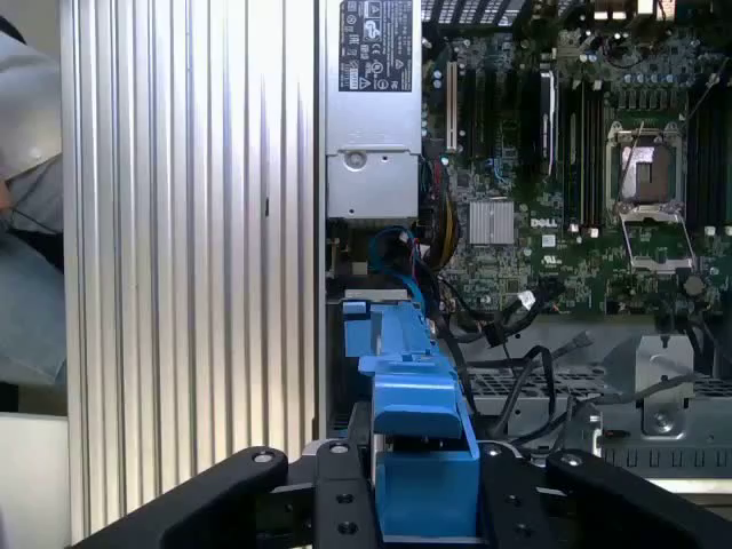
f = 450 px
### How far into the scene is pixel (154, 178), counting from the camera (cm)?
48.4 centimetres

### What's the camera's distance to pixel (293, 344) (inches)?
19.2 inches

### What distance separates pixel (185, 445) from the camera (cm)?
49.1 centimetres

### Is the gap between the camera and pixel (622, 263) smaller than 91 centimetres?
yes

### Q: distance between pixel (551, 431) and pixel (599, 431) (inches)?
2.3 inches

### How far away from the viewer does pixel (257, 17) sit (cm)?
47.5 centimetres

